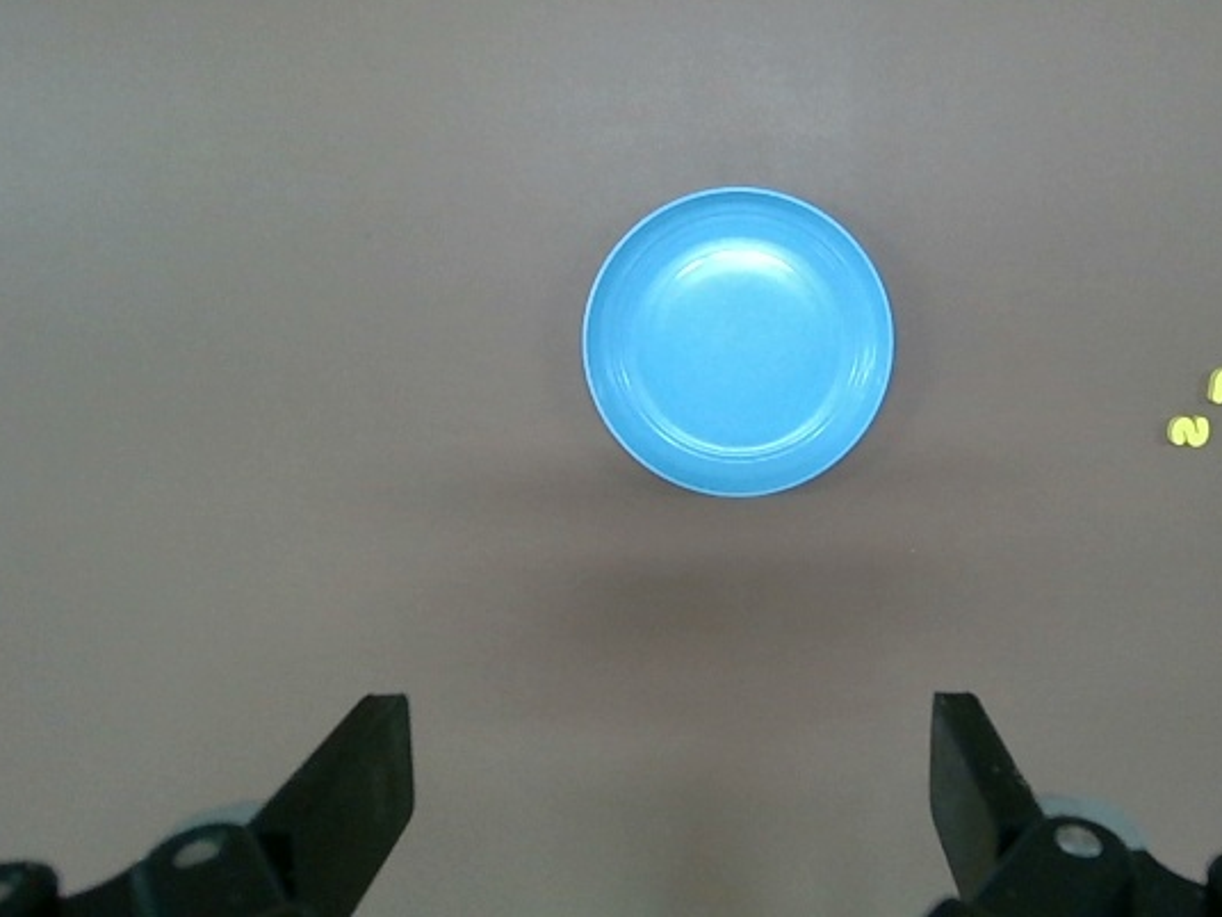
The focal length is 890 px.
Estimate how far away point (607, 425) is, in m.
0.568
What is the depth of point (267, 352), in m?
0.590
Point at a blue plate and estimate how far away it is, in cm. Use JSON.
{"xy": [735, 334], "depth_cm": 58.0}
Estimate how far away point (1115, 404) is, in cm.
59.1
